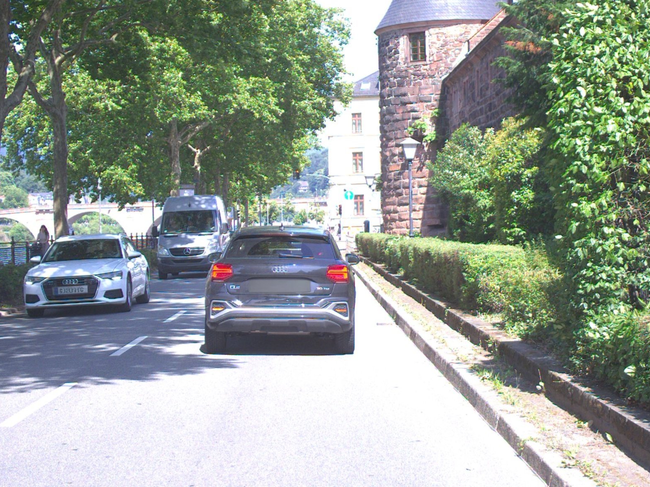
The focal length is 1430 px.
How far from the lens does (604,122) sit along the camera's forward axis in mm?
10432

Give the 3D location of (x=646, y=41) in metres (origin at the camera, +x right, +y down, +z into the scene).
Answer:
(2.40, -1.50, 10.66)

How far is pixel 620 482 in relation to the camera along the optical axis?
761cm

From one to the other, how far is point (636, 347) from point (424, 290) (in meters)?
18.2

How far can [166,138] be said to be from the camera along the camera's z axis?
72.4 meters

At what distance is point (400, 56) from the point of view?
7537cm

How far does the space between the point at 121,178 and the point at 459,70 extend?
59.6ft

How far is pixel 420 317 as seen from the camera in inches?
833

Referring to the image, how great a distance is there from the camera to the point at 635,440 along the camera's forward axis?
8.50 m

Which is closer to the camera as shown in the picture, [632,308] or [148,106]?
[632,308]

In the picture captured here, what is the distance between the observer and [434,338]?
1751 centimetres

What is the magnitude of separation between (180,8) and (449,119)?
23.4m

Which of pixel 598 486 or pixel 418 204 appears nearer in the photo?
pixel 598 486

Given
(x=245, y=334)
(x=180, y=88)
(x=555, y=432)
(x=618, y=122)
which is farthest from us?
(x=180, y=88)

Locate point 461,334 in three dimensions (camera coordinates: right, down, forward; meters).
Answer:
(1.67, 1.11, 17.51)

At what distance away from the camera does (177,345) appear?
58.7 feet

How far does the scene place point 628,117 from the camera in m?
10.5

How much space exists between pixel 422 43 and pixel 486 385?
6302cm

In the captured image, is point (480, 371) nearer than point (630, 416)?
No

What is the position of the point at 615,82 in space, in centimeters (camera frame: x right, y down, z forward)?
(214, -118, 1050)

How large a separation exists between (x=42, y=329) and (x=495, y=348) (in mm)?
9288

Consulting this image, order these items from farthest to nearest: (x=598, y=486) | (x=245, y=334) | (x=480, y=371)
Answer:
1. (x=245, y=334)
2. (x=480, y=371)
3. (x=598, y=486)

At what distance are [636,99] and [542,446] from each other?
311cm
